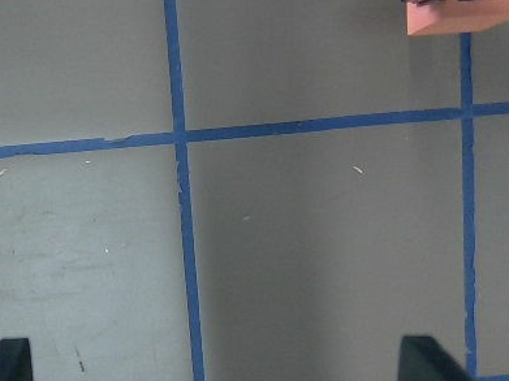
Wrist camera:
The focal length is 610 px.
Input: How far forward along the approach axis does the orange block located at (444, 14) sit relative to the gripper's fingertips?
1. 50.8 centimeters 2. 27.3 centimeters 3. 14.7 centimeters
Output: 2
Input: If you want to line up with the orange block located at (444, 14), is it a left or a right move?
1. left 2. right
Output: 2
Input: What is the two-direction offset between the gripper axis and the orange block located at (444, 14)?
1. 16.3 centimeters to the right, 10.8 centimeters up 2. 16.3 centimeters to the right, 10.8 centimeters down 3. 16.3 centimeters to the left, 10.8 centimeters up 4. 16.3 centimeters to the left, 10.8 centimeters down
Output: 1
